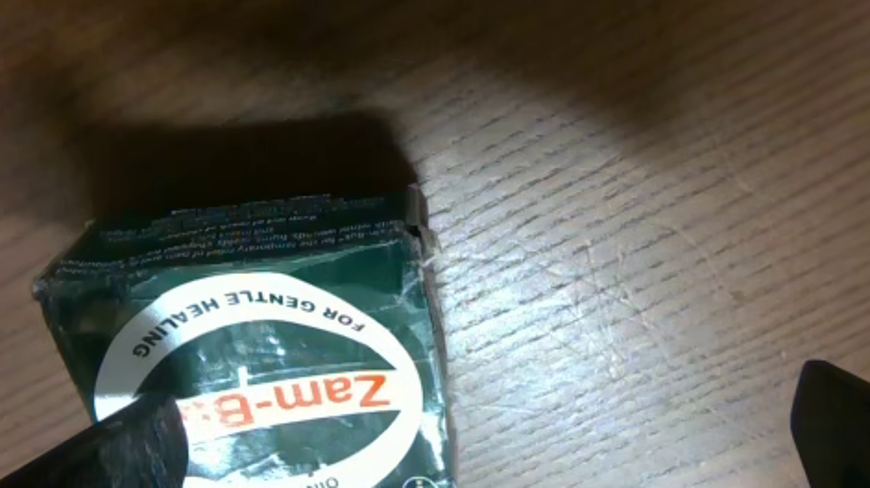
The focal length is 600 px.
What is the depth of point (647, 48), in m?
0.11
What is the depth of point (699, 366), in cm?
14.6
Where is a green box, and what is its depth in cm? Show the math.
Pixel: (255, 365)
Edge pixels: (75, 387), (442, 340)
Apparent size = sqrt((442 - 75)^2 + (387 - 340)^2) = 370 px
True size ≈ 6.1 cm
Distance = focal length * true size / apparent size = 600 * 6.1 / 370 = 9.9 cm
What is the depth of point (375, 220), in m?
0.10
